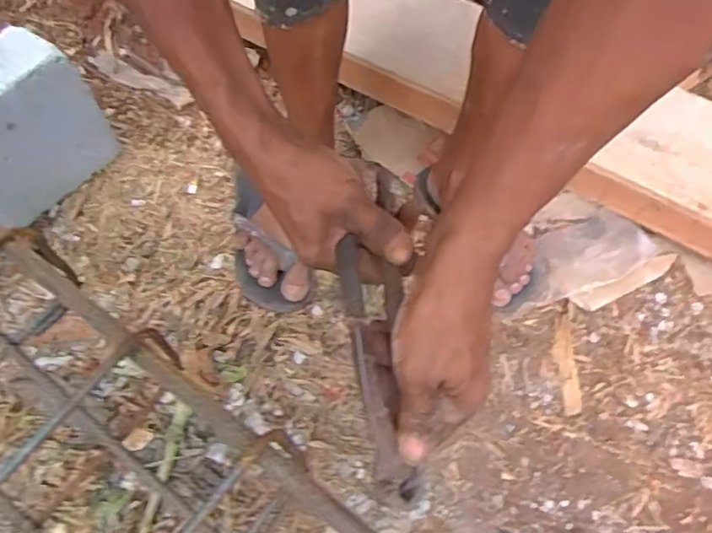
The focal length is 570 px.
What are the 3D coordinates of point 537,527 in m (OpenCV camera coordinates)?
(0.192, 0.276, 0.601)

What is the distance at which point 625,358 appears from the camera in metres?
0.70

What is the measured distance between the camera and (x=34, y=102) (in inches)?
26.91

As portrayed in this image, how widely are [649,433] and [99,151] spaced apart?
0.80m

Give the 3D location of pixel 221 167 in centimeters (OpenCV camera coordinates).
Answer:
(-19.7, -14.5, 83.3)

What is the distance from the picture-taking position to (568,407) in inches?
25.99

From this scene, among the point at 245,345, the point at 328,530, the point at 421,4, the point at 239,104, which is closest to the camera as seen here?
the point at 239,104

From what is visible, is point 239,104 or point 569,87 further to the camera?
point 239,104

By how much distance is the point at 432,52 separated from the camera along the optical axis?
83.7 cm

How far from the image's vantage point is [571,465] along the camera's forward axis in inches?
24.91

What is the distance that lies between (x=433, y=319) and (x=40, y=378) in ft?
1.83

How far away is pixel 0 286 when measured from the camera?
71.7 cm

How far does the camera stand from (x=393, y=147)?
0.84 m

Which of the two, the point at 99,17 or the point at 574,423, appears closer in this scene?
the point at 574,423

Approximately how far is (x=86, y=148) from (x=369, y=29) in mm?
438

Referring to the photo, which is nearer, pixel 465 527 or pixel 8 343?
pixel 8 343

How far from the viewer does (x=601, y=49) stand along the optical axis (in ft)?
0.79

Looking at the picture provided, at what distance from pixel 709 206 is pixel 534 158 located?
0.54 m

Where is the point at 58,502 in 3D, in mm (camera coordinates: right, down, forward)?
(-314, 249, 599)

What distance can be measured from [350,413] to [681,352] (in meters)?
0.41

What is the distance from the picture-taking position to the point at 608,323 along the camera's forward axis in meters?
0.72

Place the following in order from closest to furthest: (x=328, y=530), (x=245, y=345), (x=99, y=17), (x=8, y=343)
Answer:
1. (x=8, y=343)
2. (x=328, y=530)
3. (x=245, y=345)
4. (x=99, y=17)

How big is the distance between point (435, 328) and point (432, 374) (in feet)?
0.08
